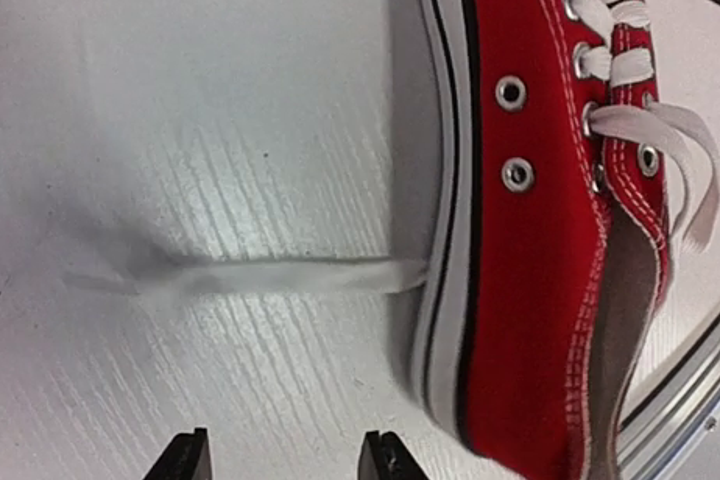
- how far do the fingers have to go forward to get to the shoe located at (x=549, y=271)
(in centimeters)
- 4.1 centimeters ahead.
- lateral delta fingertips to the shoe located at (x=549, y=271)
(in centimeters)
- Something like 6.6 centimeters right.
